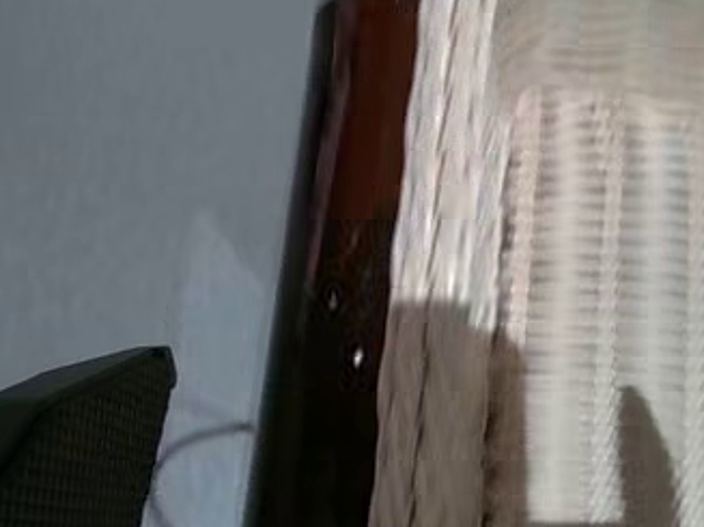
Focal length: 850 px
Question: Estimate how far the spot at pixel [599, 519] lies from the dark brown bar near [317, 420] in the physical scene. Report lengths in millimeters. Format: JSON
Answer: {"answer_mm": 77}

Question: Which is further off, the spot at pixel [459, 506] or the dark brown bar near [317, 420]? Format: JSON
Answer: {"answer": "dark brown bar near [317, 420]"}

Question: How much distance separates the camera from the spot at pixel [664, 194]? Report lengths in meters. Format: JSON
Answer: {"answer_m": 0.234}

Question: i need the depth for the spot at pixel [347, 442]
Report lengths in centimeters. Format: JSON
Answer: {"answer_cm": 21.5}

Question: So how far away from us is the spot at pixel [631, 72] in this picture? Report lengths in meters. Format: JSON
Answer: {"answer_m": 0.229}

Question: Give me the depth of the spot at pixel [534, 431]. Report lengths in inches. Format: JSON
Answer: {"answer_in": 8.4}

